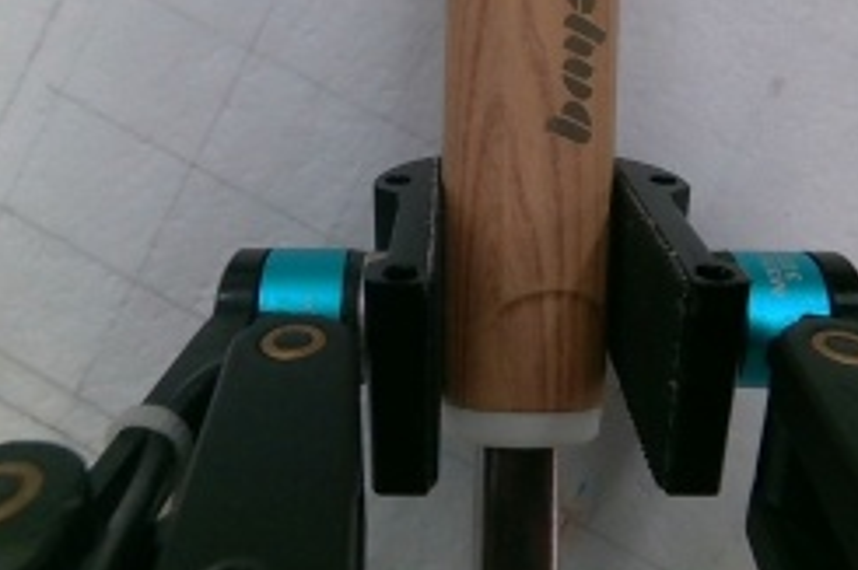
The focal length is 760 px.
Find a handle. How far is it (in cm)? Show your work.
Pixel: (527, 33)
Endpoints: (444, 88), (612, 92)
Size in pixels = √((612 - 444)² + (92 - 88)²) = 168 px
Real size ≈ 1.8 cm
Depth = focal length × real size / size in pixels = 760 × 1.8 / 168 = 8.1 cm
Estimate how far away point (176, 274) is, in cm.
11.3
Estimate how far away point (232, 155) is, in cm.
11.3
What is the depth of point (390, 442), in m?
0.072
